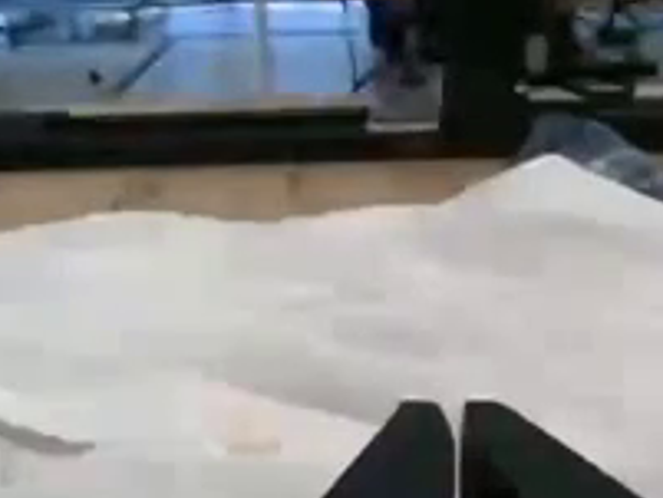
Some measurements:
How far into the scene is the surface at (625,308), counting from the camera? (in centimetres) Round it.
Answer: 39
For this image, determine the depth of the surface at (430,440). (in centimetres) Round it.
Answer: 10
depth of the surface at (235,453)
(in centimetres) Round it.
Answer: 29
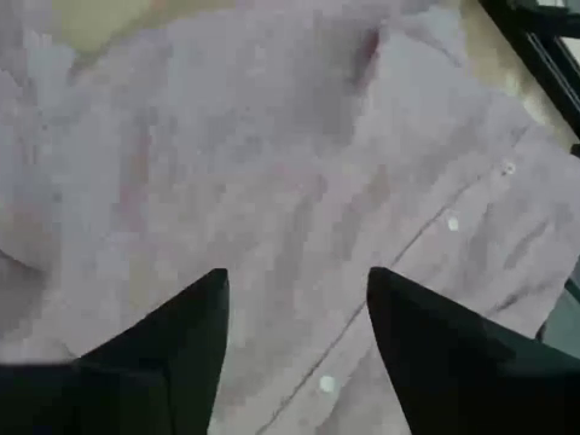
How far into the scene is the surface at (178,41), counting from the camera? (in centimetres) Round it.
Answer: 28
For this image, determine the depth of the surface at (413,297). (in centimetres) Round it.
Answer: 9
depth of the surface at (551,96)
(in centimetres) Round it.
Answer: 59
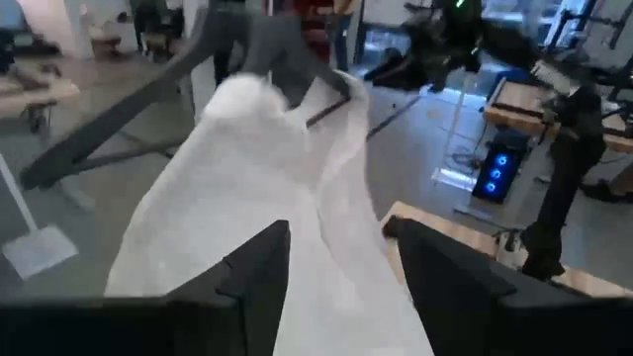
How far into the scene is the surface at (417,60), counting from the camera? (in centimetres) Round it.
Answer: 53
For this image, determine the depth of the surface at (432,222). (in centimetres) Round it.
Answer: 98
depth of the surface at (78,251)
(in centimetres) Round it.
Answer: 183
